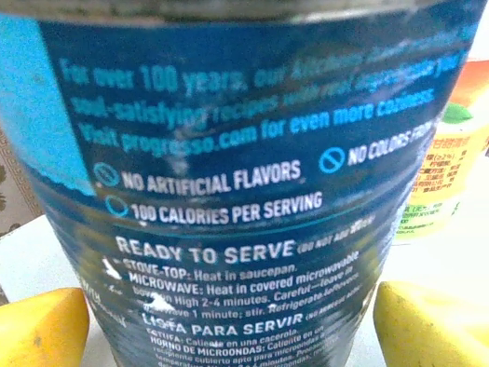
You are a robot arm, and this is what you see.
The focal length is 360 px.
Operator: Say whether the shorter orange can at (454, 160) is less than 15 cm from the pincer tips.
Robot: yes
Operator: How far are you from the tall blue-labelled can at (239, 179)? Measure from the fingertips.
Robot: about 58 mm
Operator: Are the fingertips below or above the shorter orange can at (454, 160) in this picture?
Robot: below
